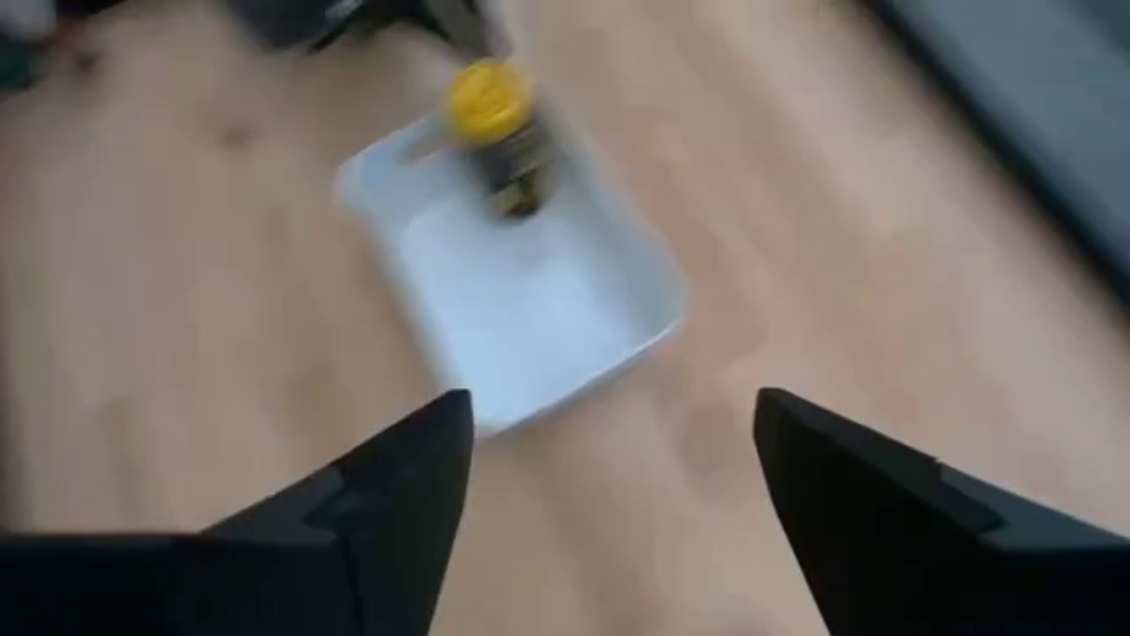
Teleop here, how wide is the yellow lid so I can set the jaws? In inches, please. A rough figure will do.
It measures about 2 in.
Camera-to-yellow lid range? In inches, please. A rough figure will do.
Estimated at 13 in.
